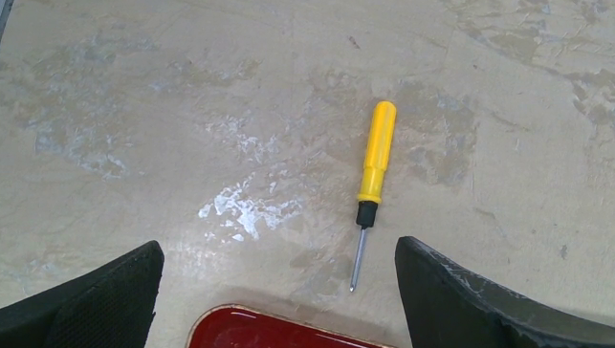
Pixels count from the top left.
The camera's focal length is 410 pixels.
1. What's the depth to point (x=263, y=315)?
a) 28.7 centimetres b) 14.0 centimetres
a
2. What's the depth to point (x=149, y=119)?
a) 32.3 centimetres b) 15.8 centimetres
a
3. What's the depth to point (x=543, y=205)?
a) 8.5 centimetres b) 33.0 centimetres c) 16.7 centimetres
b
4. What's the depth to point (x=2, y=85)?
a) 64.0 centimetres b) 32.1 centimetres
b
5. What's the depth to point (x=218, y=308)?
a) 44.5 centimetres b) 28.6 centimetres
b
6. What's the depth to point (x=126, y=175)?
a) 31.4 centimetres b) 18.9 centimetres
a
